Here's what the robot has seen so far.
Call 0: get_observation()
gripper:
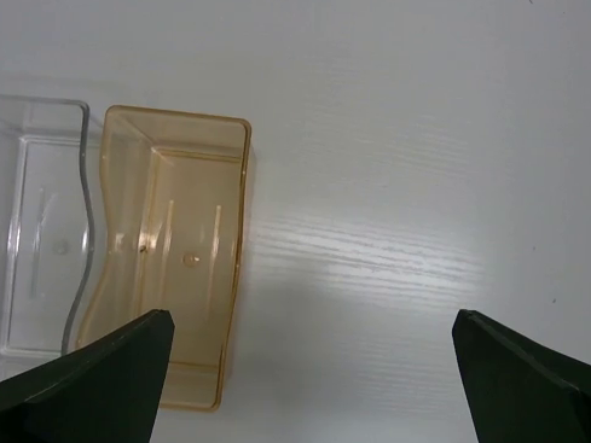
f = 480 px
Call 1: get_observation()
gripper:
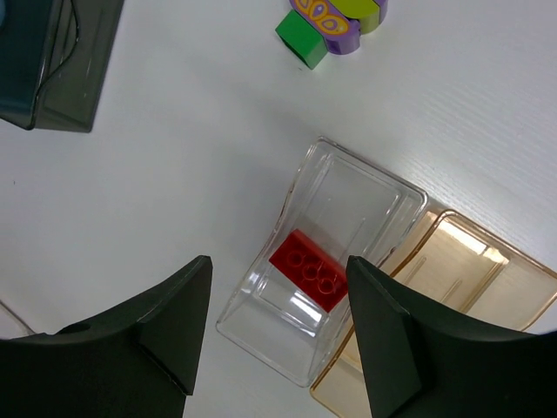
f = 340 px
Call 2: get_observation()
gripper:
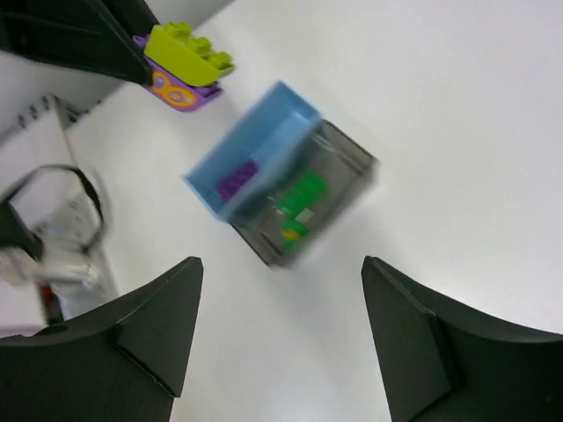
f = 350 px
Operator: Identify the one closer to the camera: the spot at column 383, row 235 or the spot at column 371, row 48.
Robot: The spot at column 383, row 235 is the nearer one.
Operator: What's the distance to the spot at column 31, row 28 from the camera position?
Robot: It's roughly 20.2 centimetres from the lens.
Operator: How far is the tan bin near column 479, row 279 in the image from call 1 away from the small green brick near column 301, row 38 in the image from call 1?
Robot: It comes to 22.5 centimetres.
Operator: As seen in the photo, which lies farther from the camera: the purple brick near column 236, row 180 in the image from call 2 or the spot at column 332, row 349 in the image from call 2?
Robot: The purple brick near column 236, row 180 in the image from call 2 is more distant.
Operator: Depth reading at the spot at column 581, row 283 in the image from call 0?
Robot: About 31.1 centimetres from the camera.
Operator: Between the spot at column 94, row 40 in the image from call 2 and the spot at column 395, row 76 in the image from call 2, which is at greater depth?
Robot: The spot at column 395, row 76 in the image from call 2 is further.
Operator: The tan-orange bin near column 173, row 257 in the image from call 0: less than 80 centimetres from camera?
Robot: yes
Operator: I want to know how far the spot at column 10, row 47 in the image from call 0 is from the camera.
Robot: It's roughly 33.9 centimetres from the lens.
